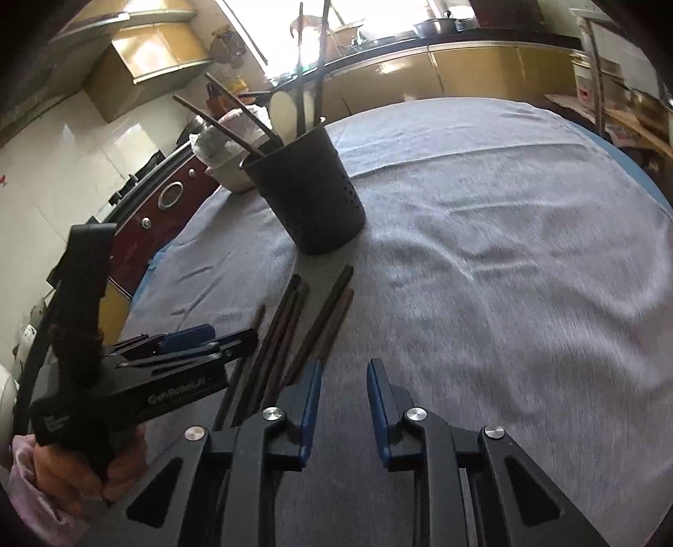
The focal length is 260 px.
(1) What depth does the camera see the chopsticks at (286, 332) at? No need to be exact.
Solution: About 0.19 meters.
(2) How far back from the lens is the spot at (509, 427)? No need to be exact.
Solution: Roughly 0.09 meters.
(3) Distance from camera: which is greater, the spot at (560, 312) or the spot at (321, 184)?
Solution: It would be the spot at (321, 184).
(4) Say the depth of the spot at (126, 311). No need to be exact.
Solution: Maybe 0.42 meters.
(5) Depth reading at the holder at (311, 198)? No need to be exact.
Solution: Maybe 0.19 meters.
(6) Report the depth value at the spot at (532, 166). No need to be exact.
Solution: 0.19 meters.
